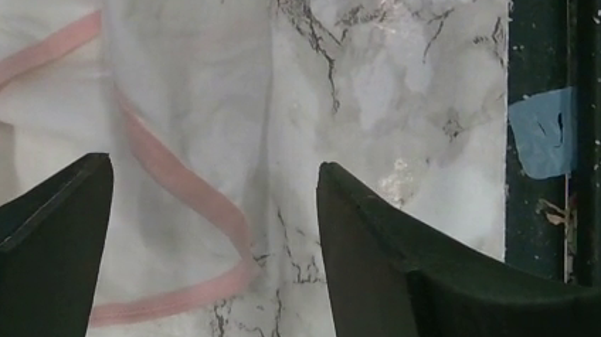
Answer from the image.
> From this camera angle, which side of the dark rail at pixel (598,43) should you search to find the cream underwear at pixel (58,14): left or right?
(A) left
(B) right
(A)
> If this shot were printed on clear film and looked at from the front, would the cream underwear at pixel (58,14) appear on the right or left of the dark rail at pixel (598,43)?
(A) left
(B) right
(A)
